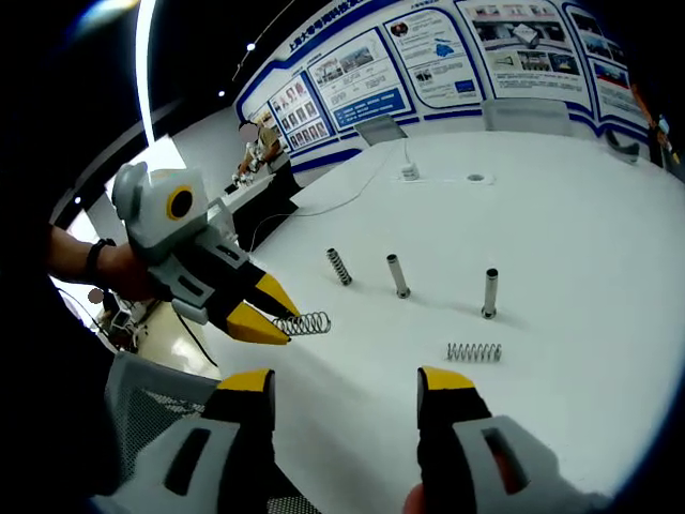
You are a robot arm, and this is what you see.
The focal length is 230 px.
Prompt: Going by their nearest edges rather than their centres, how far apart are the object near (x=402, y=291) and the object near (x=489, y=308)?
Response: about 3.6 inches

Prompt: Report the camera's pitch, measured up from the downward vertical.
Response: about 58 deg

